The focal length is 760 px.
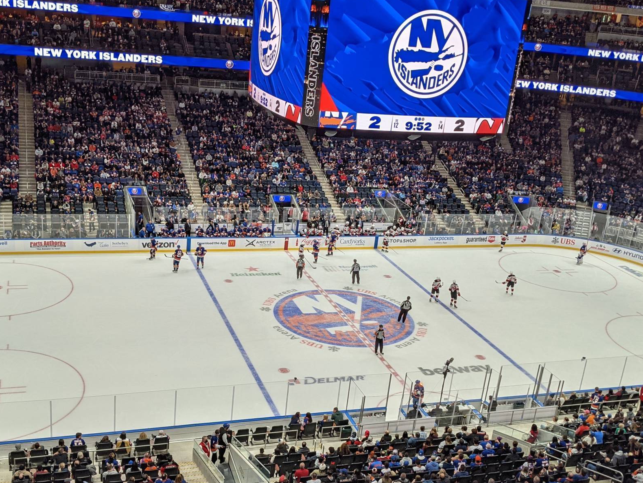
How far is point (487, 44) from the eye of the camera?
23.1 meters

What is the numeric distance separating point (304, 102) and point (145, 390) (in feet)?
31.3

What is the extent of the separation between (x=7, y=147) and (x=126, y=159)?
592 centimetres

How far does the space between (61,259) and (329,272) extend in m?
12.0

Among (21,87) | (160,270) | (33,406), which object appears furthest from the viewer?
(21,87)

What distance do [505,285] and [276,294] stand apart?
1094cm

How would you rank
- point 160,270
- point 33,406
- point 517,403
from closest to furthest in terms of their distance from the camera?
point 33,406
point 517,403
point 160,270

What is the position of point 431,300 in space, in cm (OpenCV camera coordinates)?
(465, 251, 3214)

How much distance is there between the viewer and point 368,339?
27.5 m

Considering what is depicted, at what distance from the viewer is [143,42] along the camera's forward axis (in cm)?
4514

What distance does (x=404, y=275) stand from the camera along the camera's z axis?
35345 mm

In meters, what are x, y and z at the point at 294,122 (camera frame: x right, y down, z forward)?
(-0.80, -3.46, 22.22)

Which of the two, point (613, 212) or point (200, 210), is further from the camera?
point (613, 212)

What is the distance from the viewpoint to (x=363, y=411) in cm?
2088

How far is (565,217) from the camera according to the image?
43.3m

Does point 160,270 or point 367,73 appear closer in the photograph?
point 367,73

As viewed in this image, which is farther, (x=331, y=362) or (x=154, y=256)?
(x=154, y=256)

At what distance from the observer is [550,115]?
175 feet

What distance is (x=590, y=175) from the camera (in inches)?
1915

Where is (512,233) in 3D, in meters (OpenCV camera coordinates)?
(10.68, -0.41, 42.75)

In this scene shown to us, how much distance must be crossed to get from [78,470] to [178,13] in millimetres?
34797

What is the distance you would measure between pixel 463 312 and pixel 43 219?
61.3 ft

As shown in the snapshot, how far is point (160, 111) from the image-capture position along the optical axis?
148 ft
